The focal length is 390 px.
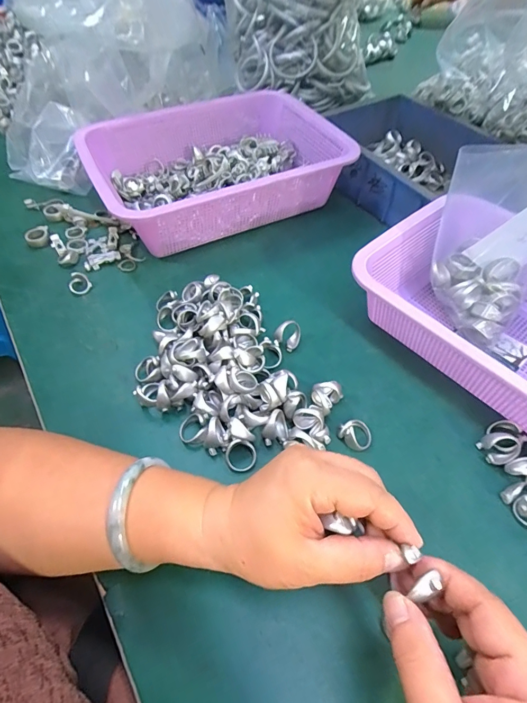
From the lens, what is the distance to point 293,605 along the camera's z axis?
25.6 cm

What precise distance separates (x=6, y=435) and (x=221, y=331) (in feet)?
0.60

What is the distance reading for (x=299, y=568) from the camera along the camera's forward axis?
0.20m

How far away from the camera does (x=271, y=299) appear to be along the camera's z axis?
42.1cm

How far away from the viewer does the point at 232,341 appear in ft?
1.17

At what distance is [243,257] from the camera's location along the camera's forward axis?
0.46 m

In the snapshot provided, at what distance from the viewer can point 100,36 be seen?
0.48 metres

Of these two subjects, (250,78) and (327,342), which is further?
(250,78)

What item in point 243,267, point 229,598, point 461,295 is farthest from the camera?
point 243,267

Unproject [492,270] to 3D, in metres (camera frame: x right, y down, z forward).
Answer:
(0.223, -0.079, 0.376)

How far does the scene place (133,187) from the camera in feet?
1.69

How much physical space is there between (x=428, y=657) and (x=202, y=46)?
2.880 ft

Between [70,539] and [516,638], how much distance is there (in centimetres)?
23.3

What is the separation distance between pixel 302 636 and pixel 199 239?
39.3 cm

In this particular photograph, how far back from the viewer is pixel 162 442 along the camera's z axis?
12.54 inches

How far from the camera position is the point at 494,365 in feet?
0.95

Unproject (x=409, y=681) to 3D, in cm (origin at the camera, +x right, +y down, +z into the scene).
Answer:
(6.3, 14.3, 16.8)

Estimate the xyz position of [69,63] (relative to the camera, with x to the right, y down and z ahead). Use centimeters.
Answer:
(-27.3, -40.6, 54.5)

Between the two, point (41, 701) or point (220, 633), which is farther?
point (220, 633)

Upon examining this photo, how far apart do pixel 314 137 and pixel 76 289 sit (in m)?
0.36

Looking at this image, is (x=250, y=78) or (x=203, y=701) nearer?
(x=203, y=701)

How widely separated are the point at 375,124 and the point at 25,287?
53.5cm

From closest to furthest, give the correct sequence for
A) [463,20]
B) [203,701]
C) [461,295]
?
[203,701], [461,295], [463,20]
